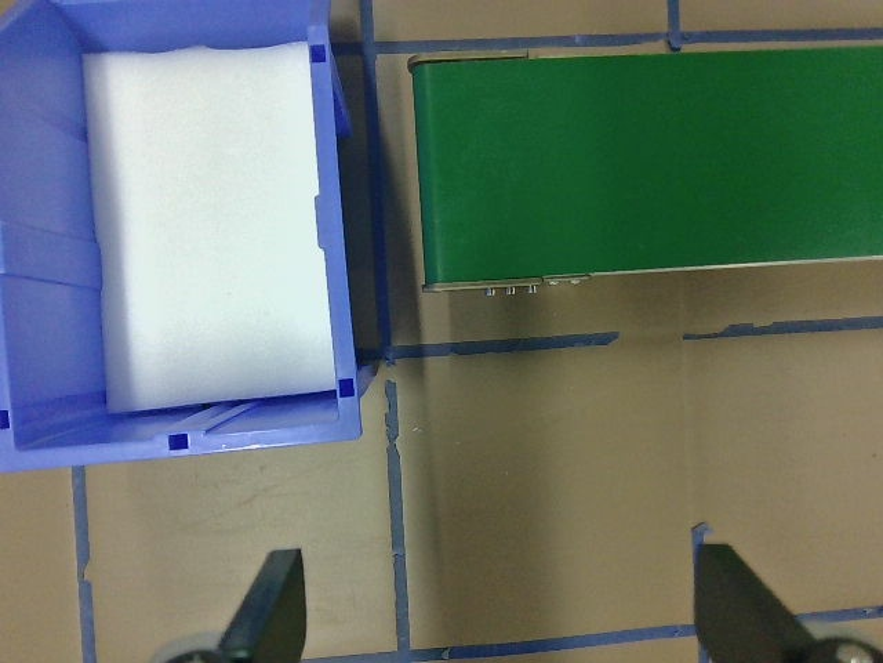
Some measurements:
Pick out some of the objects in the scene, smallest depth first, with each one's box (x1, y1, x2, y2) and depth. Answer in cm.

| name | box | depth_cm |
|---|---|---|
| blue plastic bin | [0, 0, 361, 471] | 38.5 |
| green box | [411, 47, 883, 290] | 42.8 |
| white foam sheet | [84, 43, 335, 412] | 45.2 |

